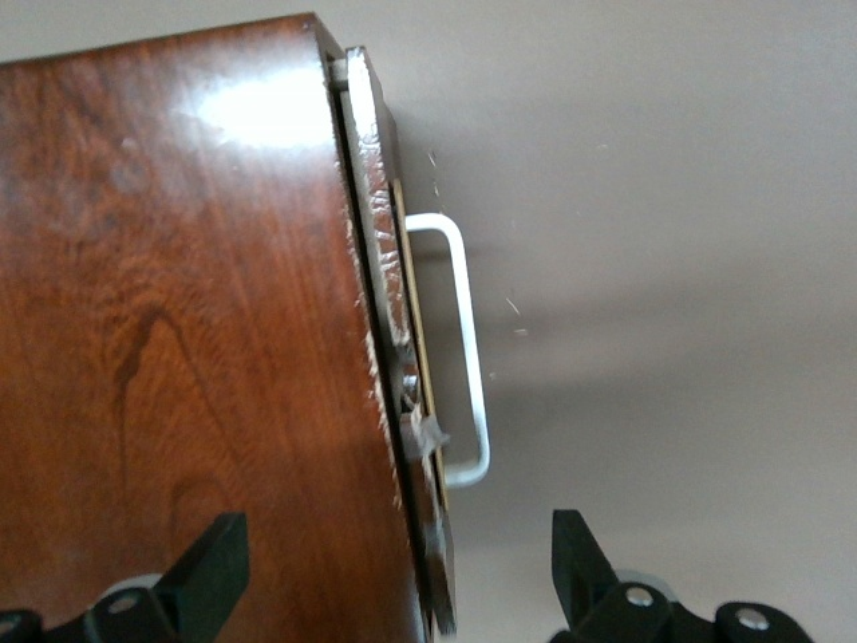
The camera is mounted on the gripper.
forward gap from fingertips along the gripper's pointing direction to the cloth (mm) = Not found
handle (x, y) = (470, 348)
